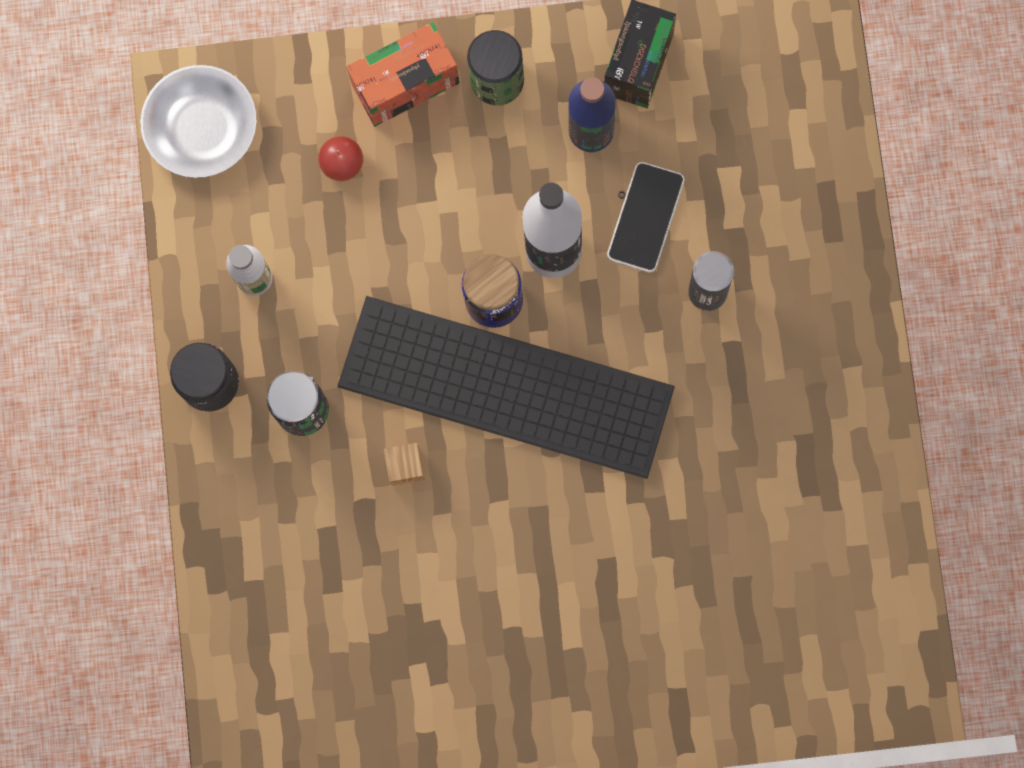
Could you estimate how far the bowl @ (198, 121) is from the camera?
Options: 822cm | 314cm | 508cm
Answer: 314cm
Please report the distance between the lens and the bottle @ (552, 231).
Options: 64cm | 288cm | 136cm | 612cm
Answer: 288cm
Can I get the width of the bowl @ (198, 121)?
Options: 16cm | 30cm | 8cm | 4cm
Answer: 16cm
